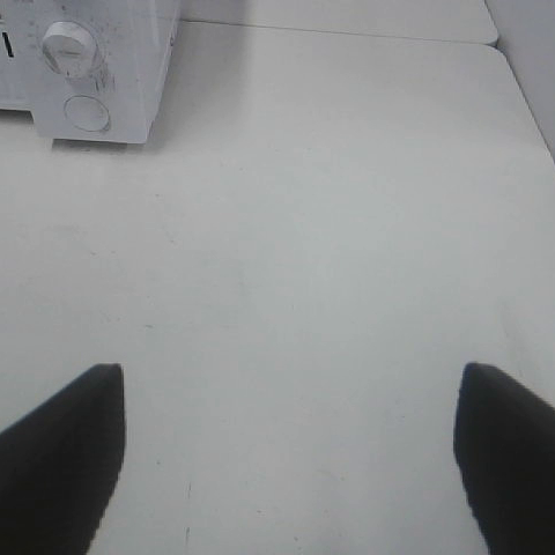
How far does the hand need to go straight ahead to be even with the microwave at pixel x=97, y=57? Tell me briefly.
About 36.8 cm, forward only.
image from the wrist: is it up or down to get on the microwave at pixel x=97, y=57
Tell me briefly.
Up, in the image.
How far left or right of the fingertips is the microwave at pixel x=97, y=57? Answer in a sentence.
It comes to 14.0 cm left.
